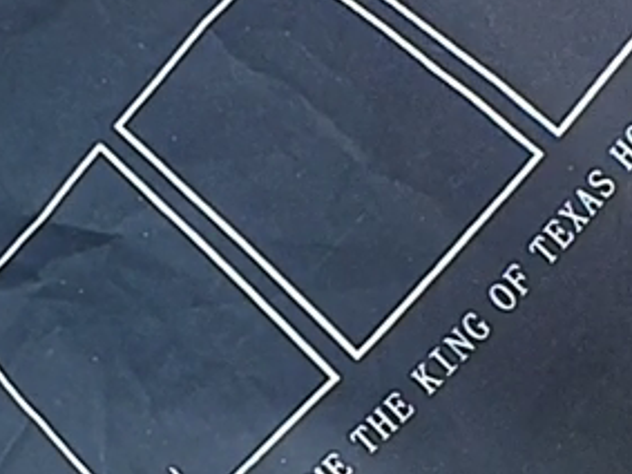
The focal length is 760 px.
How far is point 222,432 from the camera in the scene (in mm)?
193

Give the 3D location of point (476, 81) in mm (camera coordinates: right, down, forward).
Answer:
(43, -41, 195)

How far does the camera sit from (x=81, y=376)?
8.00 inches

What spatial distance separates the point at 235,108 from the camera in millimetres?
208

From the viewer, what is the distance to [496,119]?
7.59 inches

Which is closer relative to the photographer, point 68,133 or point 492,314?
point 492,314

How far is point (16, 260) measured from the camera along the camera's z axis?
8.37 inches

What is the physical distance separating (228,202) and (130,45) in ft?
0.191

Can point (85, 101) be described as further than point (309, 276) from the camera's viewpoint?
Yes

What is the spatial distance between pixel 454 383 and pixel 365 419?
0.079 feet

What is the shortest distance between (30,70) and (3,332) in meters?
0.082

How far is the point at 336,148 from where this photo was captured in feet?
0.657

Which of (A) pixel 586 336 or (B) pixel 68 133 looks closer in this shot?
(A) pixel 586 336

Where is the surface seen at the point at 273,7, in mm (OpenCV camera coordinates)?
(-11, -65, 210)

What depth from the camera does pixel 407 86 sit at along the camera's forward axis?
0.199 m

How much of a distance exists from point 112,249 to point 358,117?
3.04 inches

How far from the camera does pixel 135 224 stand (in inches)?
8.18

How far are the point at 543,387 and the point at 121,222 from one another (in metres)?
0.122

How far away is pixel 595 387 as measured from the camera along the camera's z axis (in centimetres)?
17.6

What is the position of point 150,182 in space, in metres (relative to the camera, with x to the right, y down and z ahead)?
(-0.046, -0.016, 0.209)

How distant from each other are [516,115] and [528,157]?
0.011 m
